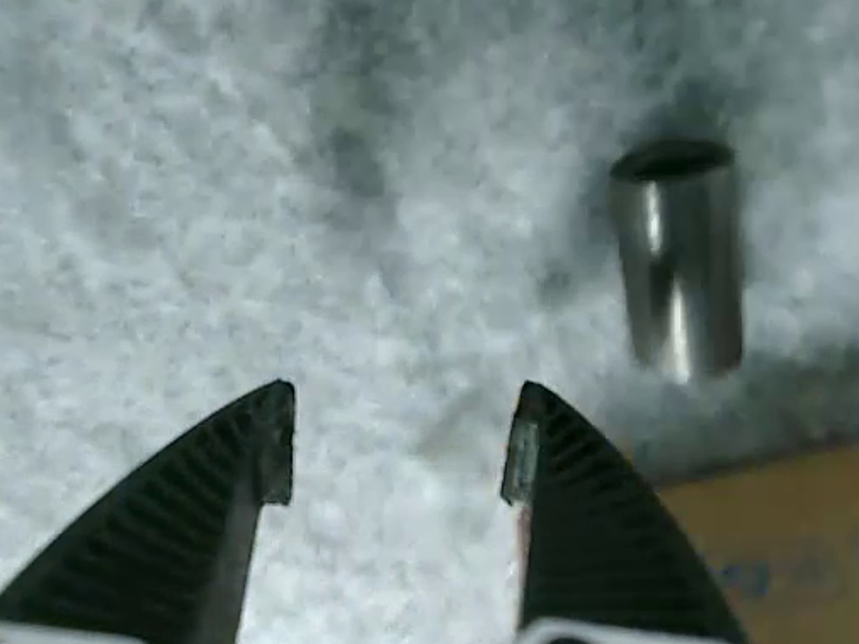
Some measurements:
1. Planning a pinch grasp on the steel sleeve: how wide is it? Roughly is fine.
0.02 meters
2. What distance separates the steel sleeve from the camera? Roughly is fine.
0.12 meters
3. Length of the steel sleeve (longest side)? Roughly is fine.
0.04 meters
